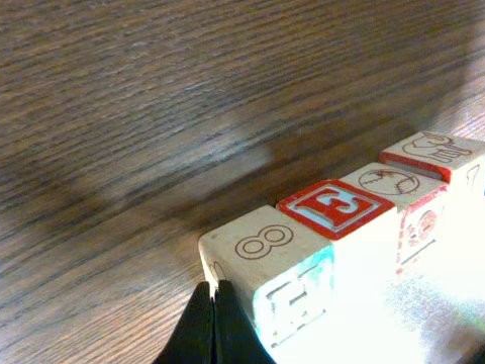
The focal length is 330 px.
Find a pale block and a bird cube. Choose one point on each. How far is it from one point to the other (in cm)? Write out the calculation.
Pale block: pixel (451, 158), depth ≈ 12.6 cm
Bird cube: pixel (264, 253), depth ≈ 9.5 cm
Gap across the image ≈ 8.3 cm
Depth gap = 12.6 - 9.5 = 3.1 cm
Total distance = √(gap across the image² + depth gap²) = √(8.3² + 3.1²) = 8.9 cm
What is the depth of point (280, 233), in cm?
10.2
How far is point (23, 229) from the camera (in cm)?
8.3
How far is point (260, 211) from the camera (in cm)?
11.5
